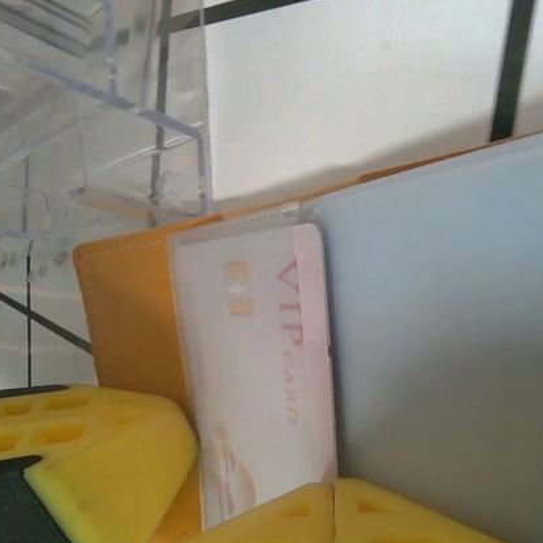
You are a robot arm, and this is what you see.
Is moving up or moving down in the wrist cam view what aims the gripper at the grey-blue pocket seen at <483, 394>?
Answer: Up, in its own frame.
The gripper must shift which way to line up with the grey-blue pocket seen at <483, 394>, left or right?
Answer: Right, judging by the image.
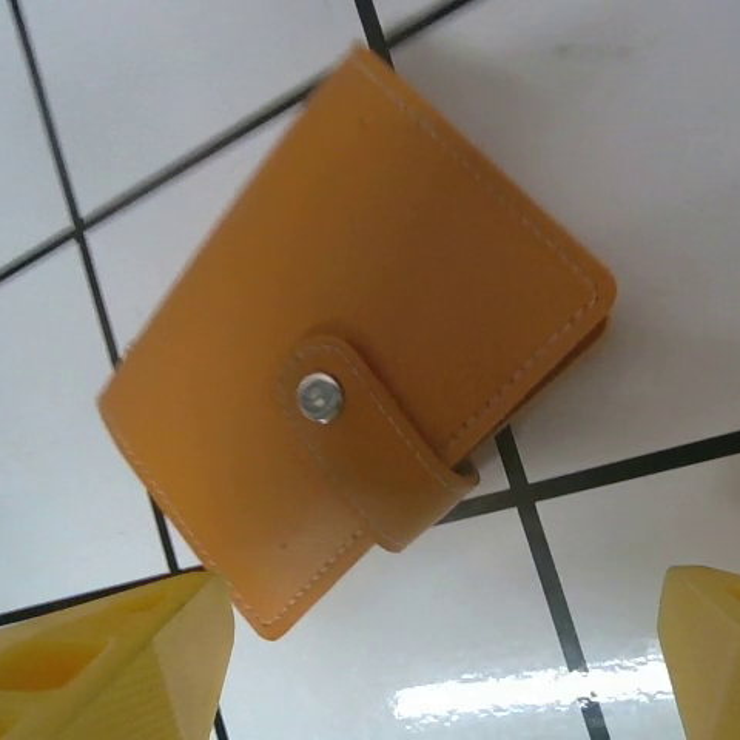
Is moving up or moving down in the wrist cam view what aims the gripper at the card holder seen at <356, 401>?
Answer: Up, in its own frame.
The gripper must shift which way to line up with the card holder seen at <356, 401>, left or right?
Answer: Left, judging by the image.
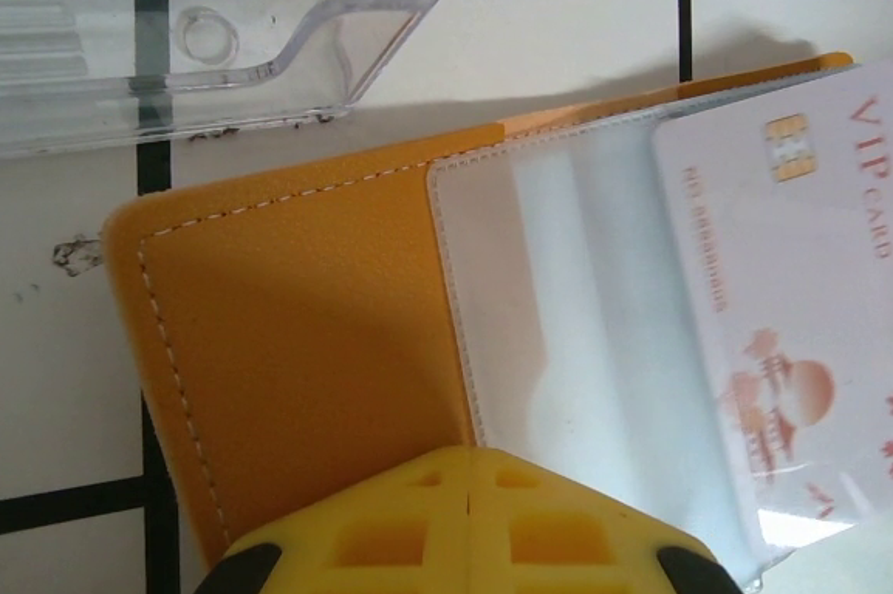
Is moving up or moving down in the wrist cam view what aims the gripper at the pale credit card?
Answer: Up, in its own frame.
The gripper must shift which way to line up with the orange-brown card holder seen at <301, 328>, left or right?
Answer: Left, judging by the image.
